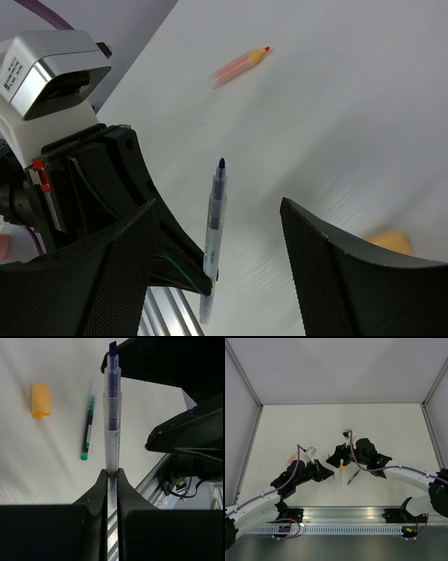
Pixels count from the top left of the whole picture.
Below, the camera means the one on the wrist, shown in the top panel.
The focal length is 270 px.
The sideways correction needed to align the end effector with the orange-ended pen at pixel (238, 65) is 1.0 inches to the right.
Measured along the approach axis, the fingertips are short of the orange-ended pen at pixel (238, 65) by 11.3 inches.
